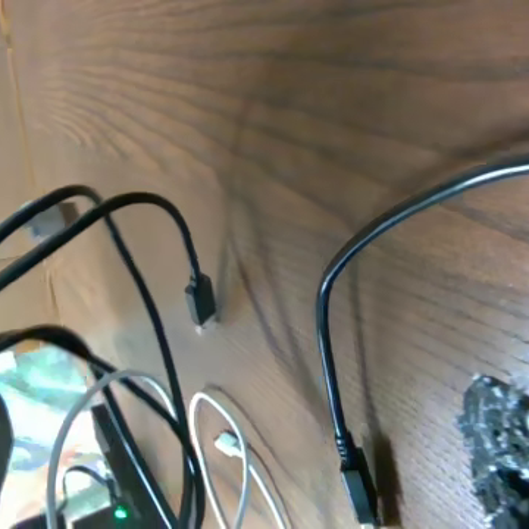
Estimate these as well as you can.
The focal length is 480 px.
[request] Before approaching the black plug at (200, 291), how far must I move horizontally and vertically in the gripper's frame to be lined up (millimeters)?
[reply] Left 14 mm; down 54 mm.
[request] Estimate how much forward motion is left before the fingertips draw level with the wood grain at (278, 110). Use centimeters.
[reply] 11.6 cm.
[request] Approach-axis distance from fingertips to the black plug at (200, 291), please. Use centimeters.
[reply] 16.2 cm.
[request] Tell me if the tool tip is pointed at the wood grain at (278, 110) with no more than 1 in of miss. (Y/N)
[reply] N.
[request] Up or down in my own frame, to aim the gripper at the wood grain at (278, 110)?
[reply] Up.
